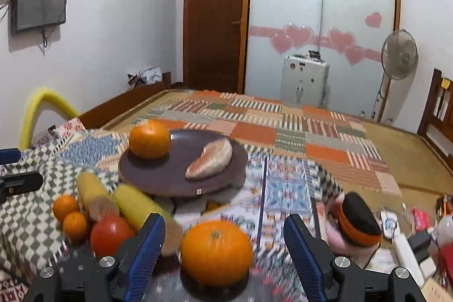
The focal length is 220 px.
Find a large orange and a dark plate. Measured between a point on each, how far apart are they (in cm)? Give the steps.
Large orange: pixel (149, 141), depth ≈ 31.0 cm
Dark plate: pixel (161, 177), depth ≈ 30.4 cm
Difference across the image ≈ 5.7 cm
Depth difference = 31.0 − 30.4 = 0.6 cm
Distance = √(difference across the image² + depth difference²) = √(5.7² + 0.6²) = 5.7 cm
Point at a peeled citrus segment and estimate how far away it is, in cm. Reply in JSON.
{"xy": [214, 158], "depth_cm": 31.0}
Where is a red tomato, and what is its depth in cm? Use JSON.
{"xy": [111, 230], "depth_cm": 17.1}
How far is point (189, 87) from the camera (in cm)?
293.5
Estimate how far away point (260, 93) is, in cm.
213.4
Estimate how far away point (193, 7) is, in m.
2.315
